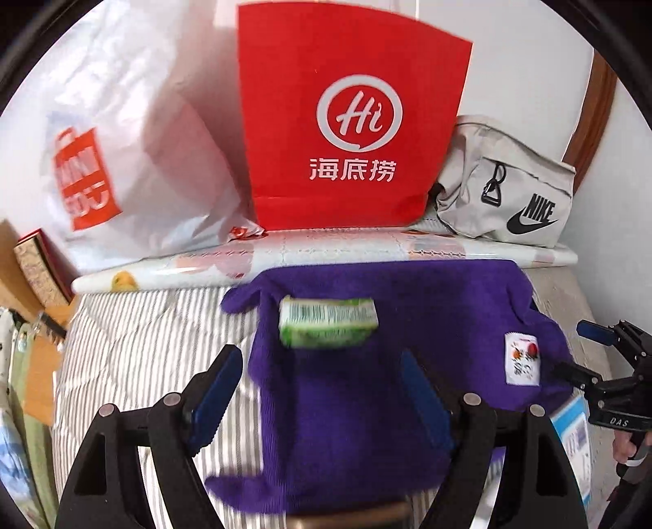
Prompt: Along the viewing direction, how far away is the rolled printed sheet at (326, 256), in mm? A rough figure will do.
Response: 246 mm.

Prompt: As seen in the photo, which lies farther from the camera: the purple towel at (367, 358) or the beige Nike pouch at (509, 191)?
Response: The beige Nike pouch.

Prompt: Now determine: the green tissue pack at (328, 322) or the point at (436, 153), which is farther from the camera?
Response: The point at (436, 153).

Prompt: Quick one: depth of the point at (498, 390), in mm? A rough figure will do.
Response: 201 mm.

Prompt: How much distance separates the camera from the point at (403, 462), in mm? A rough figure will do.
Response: 161 mm.

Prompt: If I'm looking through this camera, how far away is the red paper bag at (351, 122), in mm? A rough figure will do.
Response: 205 mm.

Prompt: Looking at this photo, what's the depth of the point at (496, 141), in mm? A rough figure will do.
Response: 237 mm.

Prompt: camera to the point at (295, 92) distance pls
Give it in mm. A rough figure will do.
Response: 176 mm.

